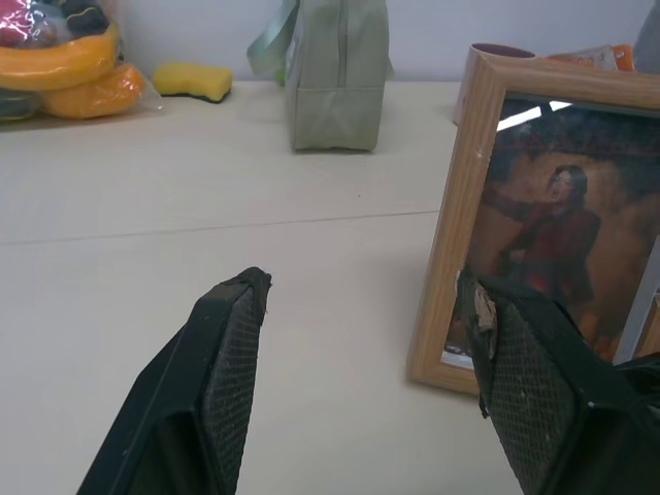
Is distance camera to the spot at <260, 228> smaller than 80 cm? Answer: Yes
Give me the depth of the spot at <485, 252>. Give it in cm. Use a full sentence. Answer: The z-distance from the camera to the spot at <485, 252> is 20.0 cm.
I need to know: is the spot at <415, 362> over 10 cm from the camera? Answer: Yes
